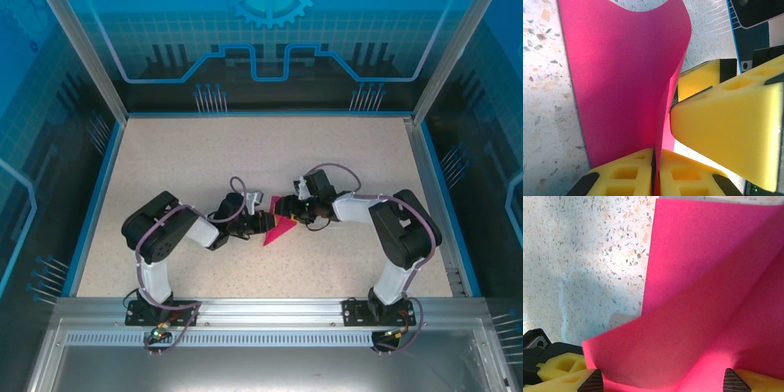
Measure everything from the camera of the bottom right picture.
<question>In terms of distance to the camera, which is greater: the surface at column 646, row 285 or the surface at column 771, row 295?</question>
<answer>surface at column 646, row 285</answer>
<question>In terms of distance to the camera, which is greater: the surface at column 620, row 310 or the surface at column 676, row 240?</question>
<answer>surface at column 620, row 310</answer>
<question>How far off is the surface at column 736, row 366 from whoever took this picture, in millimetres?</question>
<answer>89</answer>
